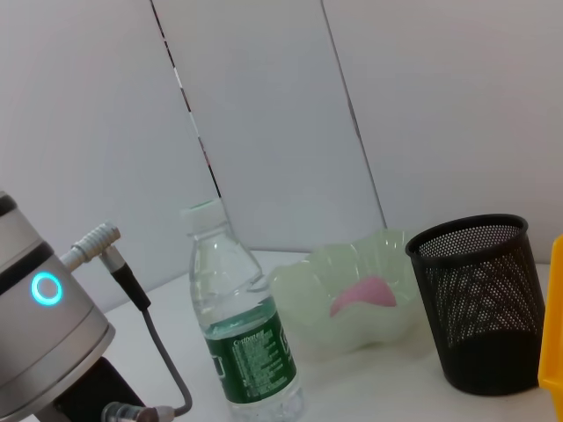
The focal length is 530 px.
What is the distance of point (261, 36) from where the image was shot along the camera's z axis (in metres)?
0.748

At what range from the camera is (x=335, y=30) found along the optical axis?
64.0 centimetres

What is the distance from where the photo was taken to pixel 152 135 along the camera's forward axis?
3.090 feet

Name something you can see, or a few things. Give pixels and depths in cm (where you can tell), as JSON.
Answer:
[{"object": "pink peach", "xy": [362, 293], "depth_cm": 48.8}, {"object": "blue ring light", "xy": [44, 291]}, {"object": "green fruit plate", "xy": [303, 294], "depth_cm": 58.7}, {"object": "bottle", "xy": [242, 338], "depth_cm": 38.8}]

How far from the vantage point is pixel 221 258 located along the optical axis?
395mm

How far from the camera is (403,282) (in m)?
0.571

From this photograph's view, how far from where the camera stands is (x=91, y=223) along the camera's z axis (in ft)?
2.903

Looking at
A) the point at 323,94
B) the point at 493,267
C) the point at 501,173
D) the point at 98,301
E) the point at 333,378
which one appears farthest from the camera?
the point at 98,301

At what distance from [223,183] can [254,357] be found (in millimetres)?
616

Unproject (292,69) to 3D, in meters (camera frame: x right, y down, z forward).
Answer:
(0.007, -0.194, 0.722)

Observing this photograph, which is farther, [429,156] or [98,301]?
[98,301]

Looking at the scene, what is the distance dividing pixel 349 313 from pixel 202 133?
613mm

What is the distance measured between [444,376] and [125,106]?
71.5cm

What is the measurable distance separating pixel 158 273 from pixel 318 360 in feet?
1.728

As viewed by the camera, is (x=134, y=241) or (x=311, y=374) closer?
(x=311, y=374)

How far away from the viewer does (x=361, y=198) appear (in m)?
0.711

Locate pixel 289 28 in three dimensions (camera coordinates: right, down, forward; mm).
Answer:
(3, -240, 698)

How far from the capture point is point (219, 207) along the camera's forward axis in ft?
1.296
